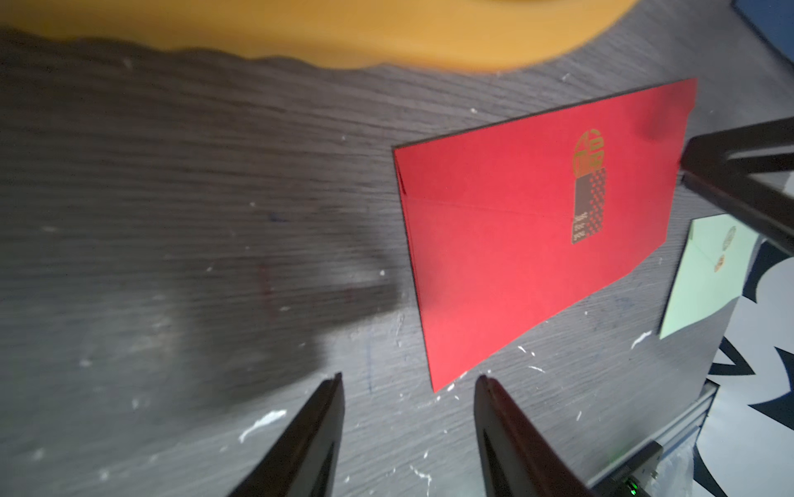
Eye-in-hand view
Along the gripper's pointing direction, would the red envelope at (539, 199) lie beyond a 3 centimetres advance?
yep
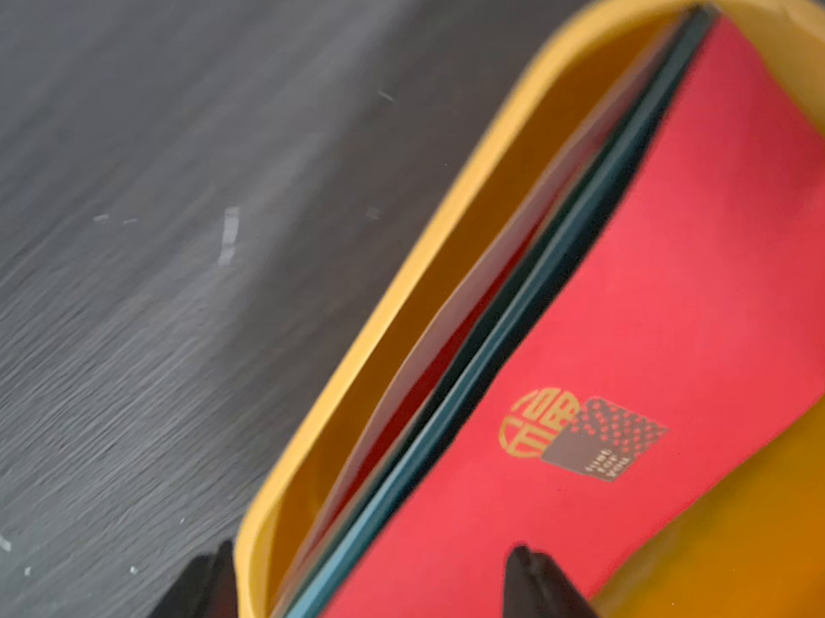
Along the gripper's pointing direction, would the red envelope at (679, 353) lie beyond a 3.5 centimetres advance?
yep
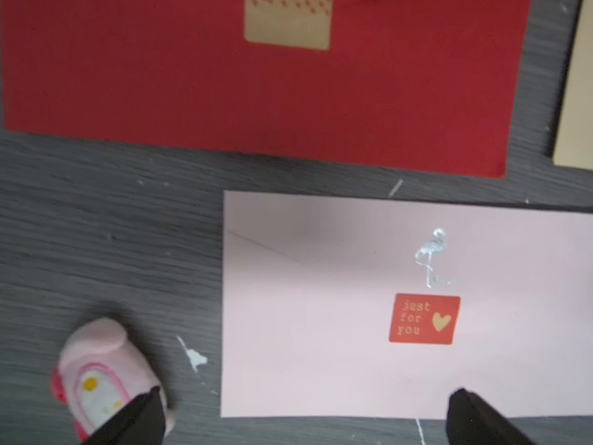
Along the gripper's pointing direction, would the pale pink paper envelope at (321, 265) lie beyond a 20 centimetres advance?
nope
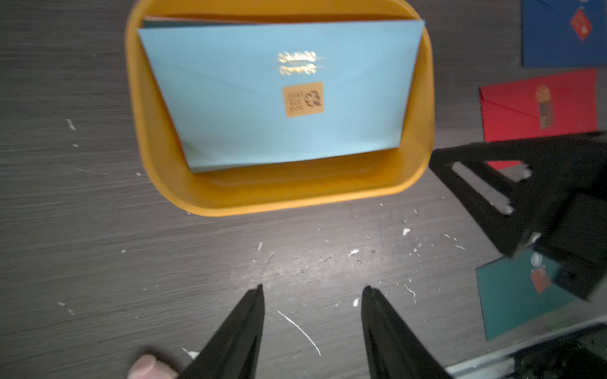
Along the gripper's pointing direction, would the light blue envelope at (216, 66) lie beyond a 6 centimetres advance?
yep
